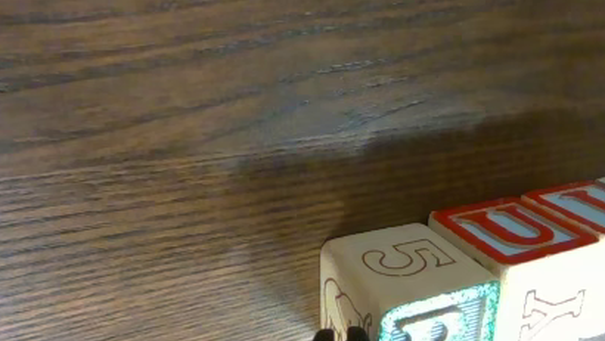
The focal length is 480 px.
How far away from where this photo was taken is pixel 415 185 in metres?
0.12

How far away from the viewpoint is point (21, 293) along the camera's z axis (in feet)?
0.32

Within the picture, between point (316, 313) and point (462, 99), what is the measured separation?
2.59 inches

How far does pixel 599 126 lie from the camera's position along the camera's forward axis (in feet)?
0.45

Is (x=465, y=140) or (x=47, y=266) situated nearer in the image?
(x=47, y=266)

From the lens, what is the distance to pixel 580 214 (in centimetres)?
11.8

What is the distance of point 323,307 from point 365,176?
0.113 ft

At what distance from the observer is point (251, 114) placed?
102 mm

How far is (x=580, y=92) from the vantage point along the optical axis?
5.12 inches

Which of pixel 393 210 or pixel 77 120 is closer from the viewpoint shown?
pixel 77 120

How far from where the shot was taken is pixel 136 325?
0.11 m

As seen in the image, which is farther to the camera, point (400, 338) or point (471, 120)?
point (471, 120)

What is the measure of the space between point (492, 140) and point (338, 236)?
1.92 inches

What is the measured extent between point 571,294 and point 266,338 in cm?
7.5

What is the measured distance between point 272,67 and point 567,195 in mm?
90

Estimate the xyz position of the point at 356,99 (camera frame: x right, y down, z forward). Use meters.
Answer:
(0.012, -0.016, 0.108)

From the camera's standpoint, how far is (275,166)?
107 millimetres

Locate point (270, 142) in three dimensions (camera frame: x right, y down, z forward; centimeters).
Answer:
(-0.7, -0.6, 10.5)

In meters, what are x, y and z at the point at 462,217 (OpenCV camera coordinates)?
(0.041, 0.012, 0.120)

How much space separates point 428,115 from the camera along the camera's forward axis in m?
0.12

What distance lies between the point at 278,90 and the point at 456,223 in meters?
0.06
